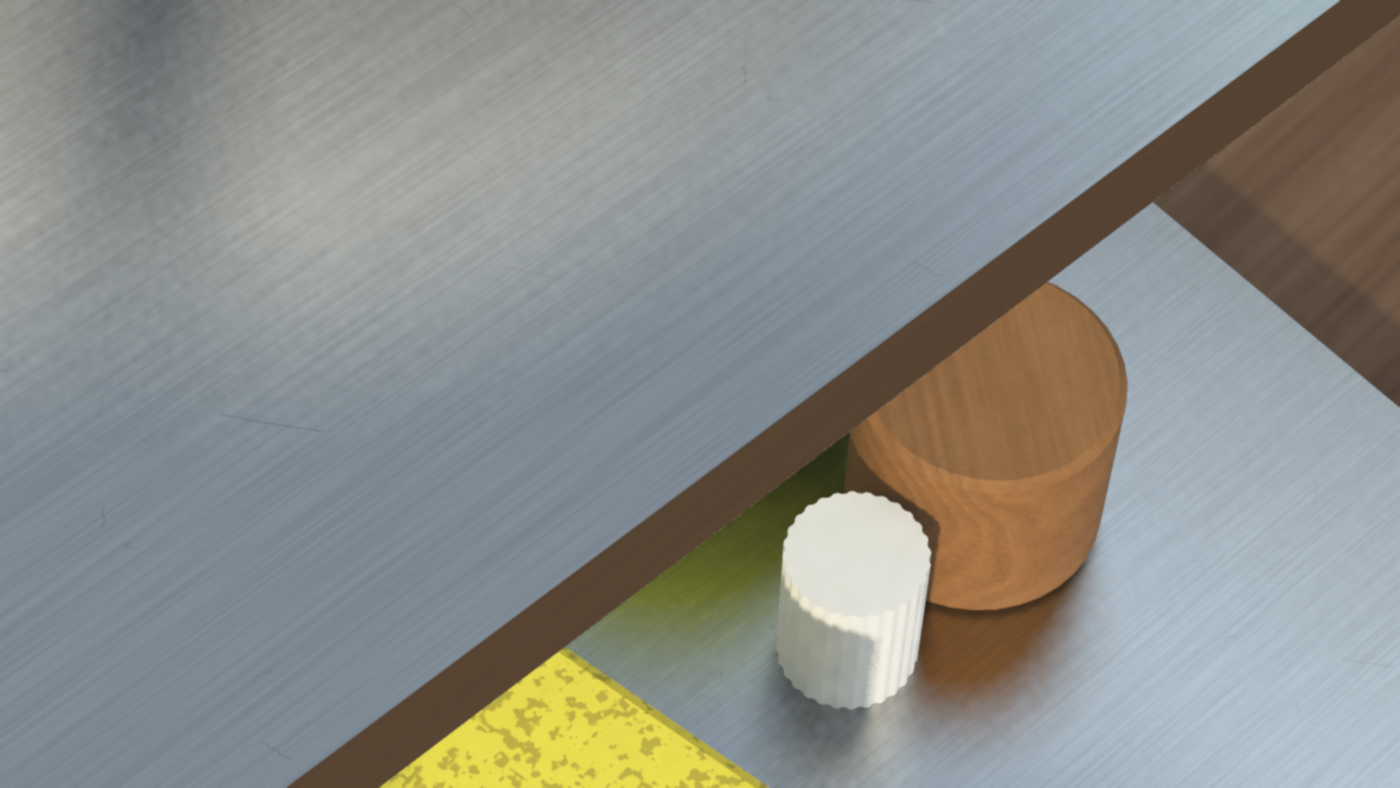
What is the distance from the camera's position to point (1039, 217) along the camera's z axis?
24.1 centimetres

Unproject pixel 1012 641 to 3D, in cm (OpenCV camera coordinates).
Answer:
(4.4, 3.5, 48.5)

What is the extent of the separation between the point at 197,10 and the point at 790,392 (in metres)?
0.053

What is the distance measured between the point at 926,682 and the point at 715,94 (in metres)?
0.244

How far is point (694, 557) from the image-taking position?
49.2cm

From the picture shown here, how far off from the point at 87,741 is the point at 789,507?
0.285 meters

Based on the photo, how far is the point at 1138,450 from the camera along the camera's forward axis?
503mm

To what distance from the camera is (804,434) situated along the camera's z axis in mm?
236

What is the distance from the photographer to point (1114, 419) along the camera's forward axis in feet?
1.532

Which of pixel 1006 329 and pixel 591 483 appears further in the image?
pixel 1006 329

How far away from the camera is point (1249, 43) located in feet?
0.820

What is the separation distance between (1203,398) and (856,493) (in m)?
0.067

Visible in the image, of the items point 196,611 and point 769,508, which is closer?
point 196,611

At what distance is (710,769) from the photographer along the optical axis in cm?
43.2

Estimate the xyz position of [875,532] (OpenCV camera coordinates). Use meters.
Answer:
(0.023, 0.019, 0.465)

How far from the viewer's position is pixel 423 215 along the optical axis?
240mm

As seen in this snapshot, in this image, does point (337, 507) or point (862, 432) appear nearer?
point (337, 507)
